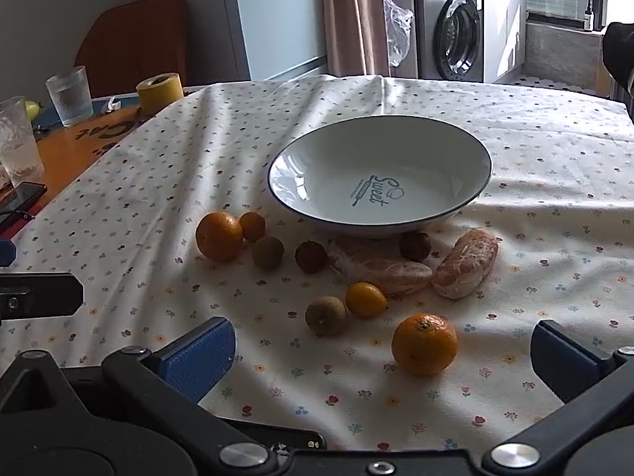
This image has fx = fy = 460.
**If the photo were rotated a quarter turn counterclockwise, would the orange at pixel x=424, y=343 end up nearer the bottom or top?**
Top

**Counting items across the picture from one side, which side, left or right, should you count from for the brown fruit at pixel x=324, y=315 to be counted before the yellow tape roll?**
Right

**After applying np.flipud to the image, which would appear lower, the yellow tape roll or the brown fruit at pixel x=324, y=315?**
The yellow tape roll

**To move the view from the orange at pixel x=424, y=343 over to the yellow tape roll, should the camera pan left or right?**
Left

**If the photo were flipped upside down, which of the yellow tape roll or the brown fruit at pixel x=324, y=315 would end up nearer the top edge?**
The brown fruit

